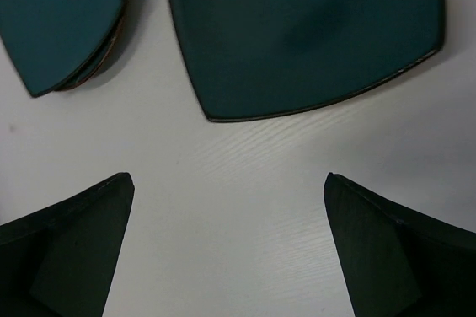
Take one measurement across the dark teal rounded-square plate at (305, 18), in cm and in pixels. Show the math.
Actual span ≈ 18.6 cm
Opposite edges: (175, 27), (444, 27)
Span in the image = 444 - 175 = 269 px
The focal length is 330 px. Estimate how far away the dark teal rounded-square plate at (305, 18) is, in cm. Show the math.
Depth = focal length · actual span / span in the image = 330 · 18.6 / 269 = 22.8 cm
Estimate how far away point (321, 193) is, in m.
0.26
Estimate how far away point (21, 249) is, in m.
0.07
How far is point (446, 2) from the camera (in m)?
0.21
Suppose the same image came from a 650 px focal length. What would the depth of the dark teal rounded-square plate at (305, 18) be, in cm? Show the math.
Depth = focal length · actual span / span in the image = 650 · 18.6 / 269 = 44.9 cm
